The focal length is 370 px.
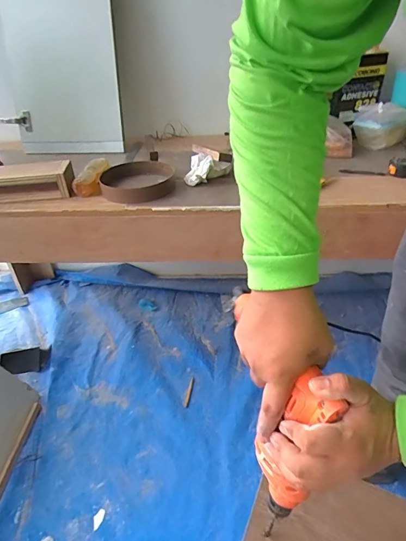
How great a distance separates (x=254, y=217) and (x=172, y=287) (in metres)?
1.287

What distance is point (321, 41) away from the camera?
28.9 centimetres

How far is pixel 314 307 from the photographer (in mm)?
365

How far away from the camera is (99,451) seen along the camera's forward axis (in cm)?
104.3

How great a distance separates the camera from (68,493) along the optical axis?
0.953 metres

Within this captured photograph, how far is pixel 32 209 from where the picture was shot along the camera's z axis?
36.36 inches

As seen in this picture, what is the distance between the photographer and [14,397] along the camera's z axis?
1143 mm

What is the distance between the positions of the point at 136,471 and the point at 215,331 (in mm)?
574

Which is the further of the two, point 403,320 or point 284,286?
point 403,320

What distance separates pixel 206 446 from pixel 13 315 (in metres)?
1.025

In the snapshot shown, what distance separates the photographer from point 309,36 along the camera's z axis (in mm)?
285

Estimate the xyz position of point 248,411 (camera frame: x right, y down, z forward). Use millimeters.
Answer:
(136, 417, 1102)

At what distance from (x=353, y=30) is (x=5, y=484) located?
1.195 meters

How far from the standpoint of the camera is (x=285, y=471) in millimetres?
362

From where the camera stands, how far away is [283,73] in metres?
0.332

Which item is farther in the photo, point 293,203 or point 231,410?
point 231,410

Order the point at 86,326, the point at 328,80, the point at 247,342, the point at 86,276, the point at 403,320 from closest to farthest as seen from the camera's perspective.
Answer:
1. the point at 328,80
2. the point at 247,342
3. the point at 403,320
4. the point at 86,326
5. the point at 86,276

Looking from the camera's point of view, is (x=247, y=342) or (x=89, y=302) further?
(x=89, y=302)

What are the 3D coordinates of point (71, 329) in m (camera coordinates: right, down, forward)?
(-0.514, 0.228, 1.455)

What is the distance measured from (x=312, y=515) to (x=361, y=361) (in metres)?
0.846

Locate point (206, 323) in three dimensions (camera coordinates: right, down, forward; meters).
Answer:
(0.014, 0.206, 1.465)

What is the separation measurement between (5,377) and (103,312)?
1.504 feet

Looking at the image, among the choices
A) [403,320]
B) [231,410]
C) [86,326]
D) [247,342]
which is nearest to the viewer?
[247,342]
